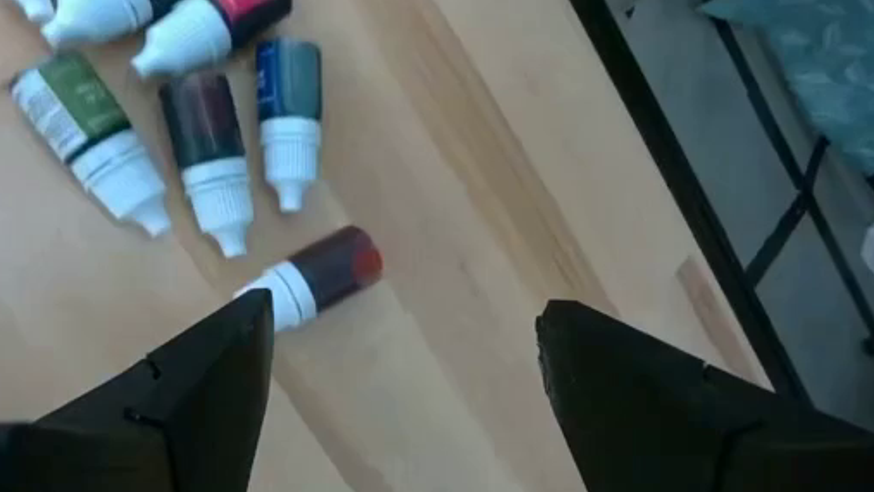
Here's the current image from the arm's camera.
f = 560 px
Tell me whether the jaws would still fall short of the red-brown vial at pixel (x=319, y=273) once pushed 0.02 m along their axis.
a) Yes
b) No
a

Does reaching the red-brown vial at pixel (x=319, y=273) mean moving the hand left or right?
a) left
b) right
a

